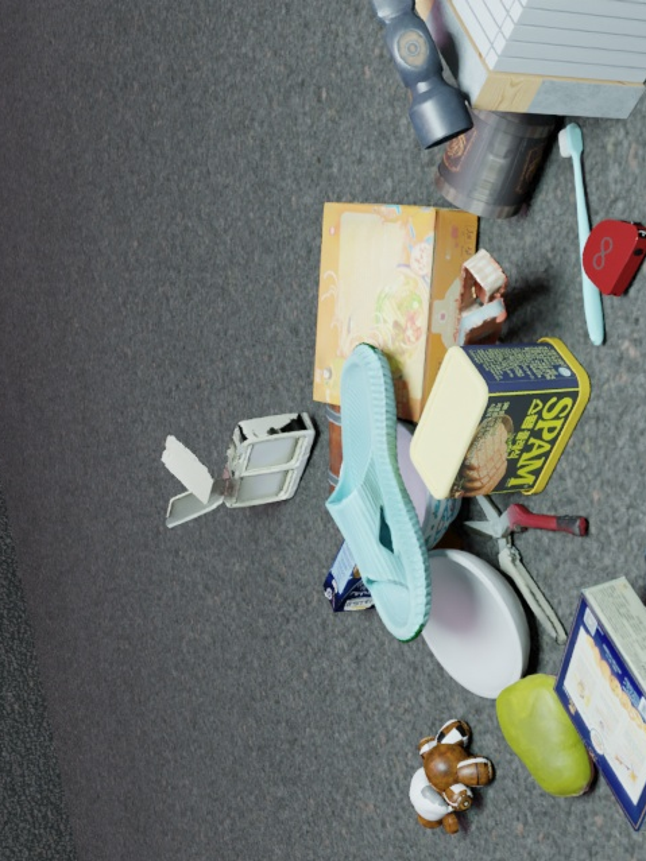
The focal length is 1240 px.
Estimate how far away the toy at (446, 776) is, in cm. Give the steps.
Edges: (451, 719), (451, 833)
Physical size ≈ 11.5 cm
Size in the image = 833 − 719 = 114 px
Depth = focal length × physical size / size in the image = 1240 × 11.5 / 114 = 125.1 cm
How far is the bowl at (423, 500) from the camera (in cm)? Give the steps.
Edges: (399, 423), (441, 540)
Physical size ≈ 12.0 cm
Size in the image = √((441 − 399)² + (540 − 423)²) = 124 px
Depth = focal length × physical size / size in the image = 1240 × 12.0 / 124 = 120.0 cm
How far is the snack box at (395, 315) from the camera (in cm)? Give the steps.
Edges: (399, 204), (401, 418)
Physical size ≈ 20.5 cm
Size in the image = √((401 − 399)² + (418 − 204)²) = 214 px
Depth = focal length × physical size / size in the image = 1240 × 20.5 / 214 = 118.8 cm
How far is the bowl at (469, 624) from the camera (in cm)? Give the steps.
Edges: (475, 555), (475, 694)
Physical size ≈ 12.9 cm
Size in the image = 694 − 555 = 139 px
Depth = focal length × physical size / size in the image = 1240 × 12.9 / 139 = 115.1 cm
